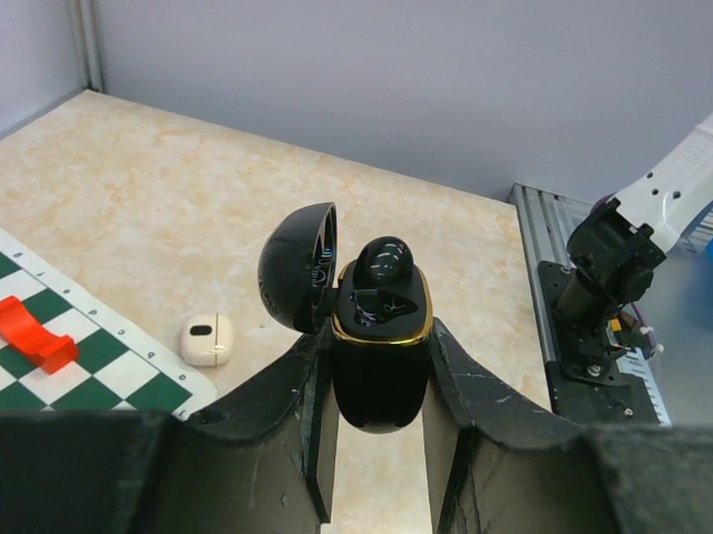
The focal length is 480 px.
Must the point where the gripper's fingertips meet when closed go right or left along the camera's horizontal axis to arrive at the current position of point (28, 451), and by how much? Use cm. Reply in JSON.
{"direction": "left", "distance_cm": 2.9}

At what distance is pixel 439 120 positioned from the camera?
773 millimetres

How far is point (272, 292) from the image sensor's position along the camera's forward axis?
132 mm

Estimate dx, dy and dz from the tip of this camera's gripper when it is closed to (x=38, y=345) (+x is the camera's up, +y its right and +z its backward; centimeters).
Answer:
(-4.5, -26.8, -25.5)

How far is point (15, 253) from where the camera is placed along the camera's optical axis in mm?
491

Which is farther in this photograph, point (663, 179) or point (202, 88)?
point (202, 88)

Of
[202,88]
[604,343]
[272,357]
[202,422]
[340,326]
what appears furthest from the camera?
[202,88]

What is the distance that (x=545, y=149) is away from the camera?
2.545ft

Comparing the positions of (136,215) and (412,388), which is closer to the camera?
(412,388)

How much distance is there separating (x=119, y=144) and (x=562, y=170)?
2.243 feet

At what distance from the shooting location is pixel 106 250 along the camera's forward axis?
0.519 meters

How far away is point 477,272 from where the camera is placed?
0.622m

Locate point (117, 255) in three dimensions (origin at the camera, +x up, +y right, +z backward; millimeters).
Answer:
(12, -251, -517)

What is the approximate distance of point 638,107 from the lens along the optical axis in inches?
27.97

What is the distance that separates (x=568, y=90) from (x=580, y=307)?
364 millimetres

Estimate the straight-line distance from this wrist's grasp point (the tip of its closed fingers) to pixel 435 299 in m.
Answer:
0.426

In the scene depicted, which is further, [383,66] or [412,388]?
[383,66]

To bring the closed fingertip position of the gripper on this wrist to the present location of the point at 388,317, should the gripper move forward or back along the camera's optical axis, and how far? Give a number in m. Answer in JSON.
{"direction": "back", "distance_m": 0.037}

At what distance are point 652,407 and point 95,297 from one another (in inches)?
22.81

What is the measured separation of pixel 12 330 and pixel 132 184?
0.850 ft

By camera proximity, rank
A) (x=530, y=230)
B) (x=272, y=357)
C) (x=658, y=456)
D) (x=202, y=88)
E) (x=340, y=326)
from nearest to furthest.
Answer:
1. (x=658, y=456)
2. (x=340, y=326)
3. (x=272, y=357)
4. (x=530, y=230)
5. (x=202, y=88)

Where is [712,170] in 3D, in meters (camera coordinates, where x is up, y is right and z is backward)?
(0.091, 0.335, -0.433)

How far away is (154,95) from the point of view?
2.696ft

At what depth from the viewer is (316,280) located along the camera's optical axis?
0.132 meters

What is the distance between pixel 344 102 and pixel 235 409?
75.9 cm

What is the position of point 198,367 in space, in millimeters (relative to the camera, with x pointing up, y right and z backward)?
(-90, -140, -434)

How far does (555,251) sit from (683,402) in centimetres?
25.8
